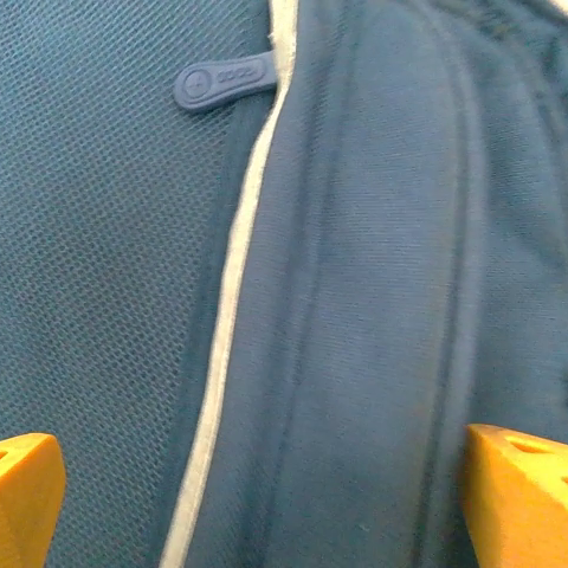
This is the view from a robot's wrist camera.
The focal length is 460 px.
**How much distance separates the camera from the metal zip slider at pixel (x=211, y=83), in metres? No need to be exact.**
0.12 m.

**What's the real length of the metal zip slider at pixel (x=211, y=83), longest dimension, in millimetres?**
27 mm.

